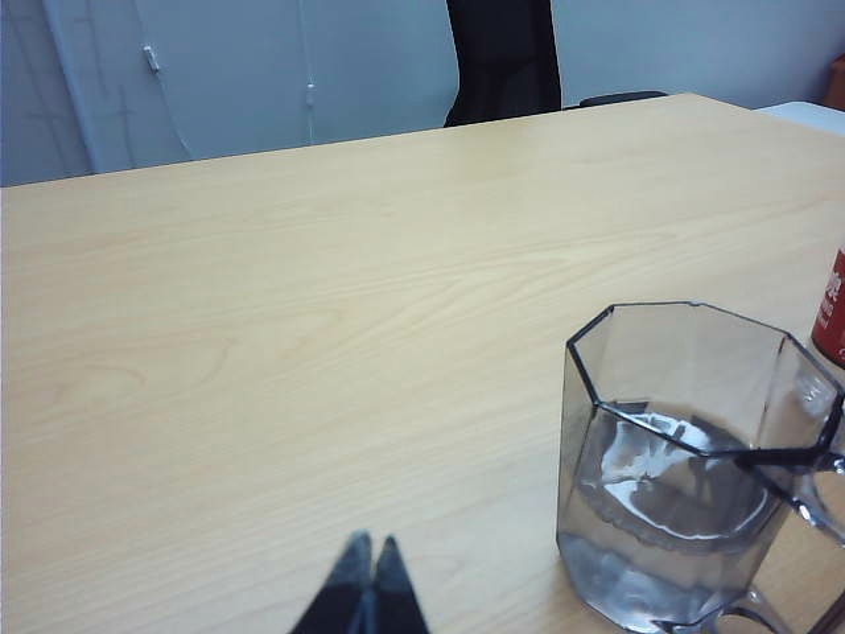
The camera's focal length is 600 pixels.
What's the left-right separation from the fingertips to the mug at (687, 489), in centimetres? right by 8.1
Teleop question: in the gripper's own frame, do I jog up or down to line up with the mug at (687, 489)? down
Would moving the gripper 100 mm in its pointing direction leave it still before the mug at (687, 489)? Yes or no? No.
